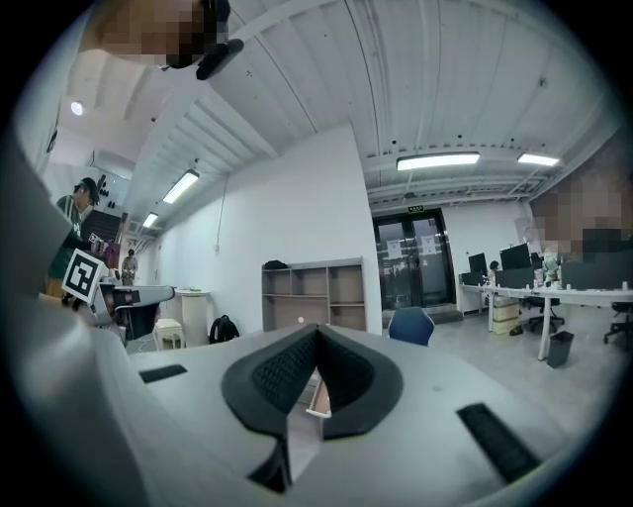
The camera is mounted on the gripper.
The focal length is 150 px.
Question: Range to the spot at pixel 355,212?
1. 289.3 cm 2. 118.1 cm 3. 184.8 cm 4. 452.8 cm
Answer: 2

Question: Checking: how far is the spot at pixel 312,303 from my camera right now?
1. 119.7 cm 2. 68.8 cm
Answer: 1

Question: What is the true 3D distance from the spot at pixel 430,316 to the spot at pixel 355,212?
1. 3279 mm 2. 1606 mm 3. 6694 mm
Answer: 1

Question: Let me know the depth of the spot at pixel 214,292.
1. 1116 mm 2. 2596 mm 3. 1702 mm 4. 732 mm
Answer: 3

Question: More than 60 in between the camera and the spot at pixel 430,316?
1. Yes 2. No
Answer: 1

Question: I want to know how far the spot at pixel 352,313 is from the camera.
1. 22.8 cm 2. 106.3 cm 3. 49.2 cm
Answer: 2

